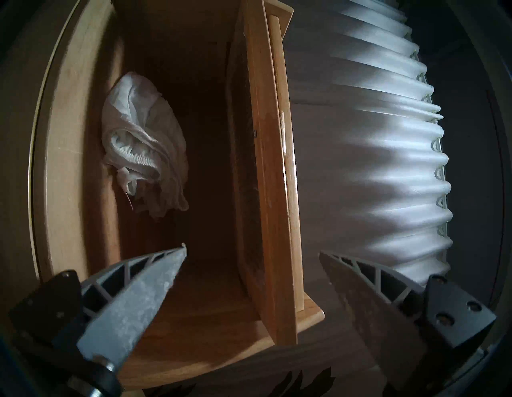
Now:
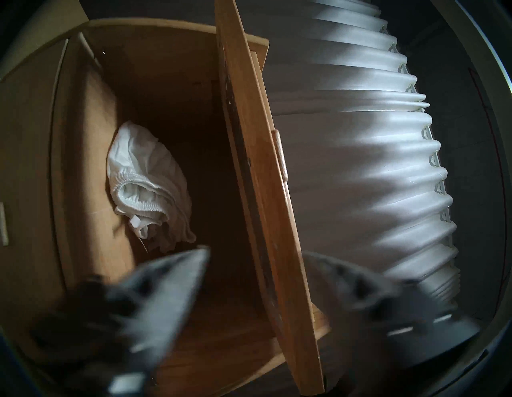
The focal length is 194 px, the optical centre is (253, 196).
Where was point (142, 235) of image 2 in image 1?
[130, 191]
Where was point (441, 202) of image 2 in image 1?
[441, 216]
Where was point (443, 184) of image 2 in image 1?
[445, 198]
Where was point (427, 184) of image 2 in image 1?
[429, 196]
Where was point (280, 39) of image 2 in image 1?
[304, 28]
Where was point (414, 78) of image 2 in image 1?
[432, 88]
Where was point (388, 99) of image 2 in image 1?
[403, 105]
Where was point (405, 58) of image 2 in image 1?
[425, 67]
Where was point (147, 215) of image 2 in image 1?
[138, 170]
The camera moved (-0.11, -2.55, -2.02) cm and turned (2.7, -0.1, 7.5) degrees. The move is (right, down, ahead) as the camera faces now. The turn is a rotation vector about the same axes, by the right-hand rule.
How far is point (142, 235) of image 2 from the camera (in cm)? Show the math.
Match in image 1: (130, 191)
Lens distortion: too large to triangulate
Estimated depth ~ 23.0 cm
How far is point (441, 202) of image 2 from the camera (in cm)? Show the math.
Match in image 1: (441, 216)
Lens distortion: too large to triangulate
Estimated depth ~ 135.4 cm
